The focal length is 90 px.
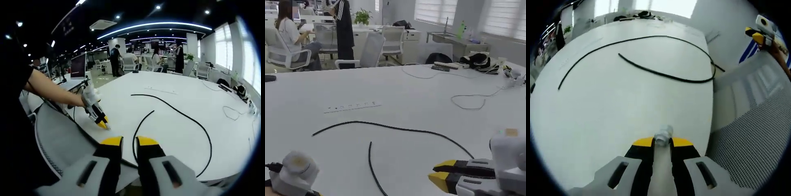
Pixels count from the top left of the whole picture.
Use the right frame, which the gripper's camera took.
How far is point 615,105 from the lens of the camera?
5.48 inches

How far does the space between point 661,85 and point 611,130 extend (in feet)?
0.437

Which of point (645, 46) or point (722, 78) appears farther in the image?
point (645, 46)

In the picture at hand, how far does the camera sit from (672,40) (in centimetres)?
37.1

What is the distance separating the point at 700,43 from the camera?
0.489 m

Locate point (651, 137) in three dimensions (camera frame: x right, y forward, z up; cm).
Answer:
(-1.4, 10.6, -5.2)

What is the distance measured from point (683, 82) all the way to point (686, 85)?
0.041 feet

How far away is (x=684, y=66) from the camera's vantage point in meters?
0.244

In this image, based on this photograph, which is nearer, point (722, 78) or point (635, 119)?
point (635, 119)

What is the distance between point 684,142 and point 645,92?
0.377 ft

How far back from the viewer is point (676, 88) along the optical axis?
7.41 inches

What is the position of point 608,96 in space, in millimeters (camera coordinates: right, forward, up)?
(-103, 146, 5)

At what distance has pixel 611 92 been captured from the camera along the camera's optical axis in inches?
5.98

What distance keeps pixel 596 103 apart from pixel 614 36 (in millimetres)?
409

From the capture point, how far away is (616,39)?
294 millimetres

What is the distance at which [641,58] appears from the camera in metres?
0.227

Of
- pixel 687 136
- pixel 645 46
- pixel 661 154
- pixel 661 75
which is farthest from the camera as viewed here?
pixel 645 46
